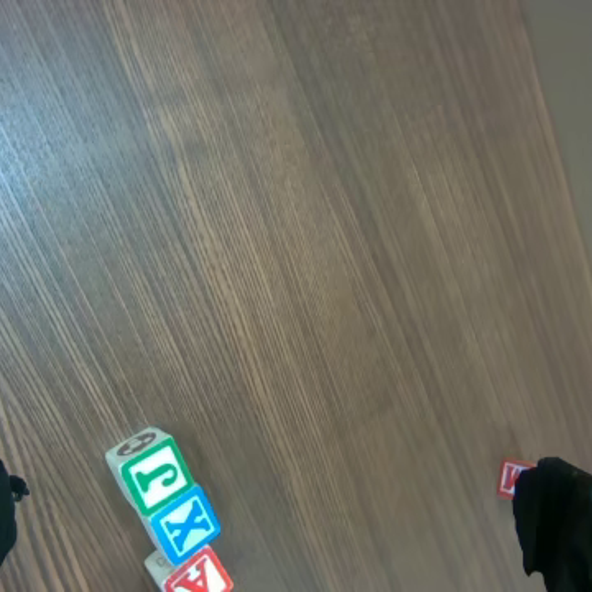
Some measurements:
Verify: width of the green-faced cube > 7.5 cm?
Nope
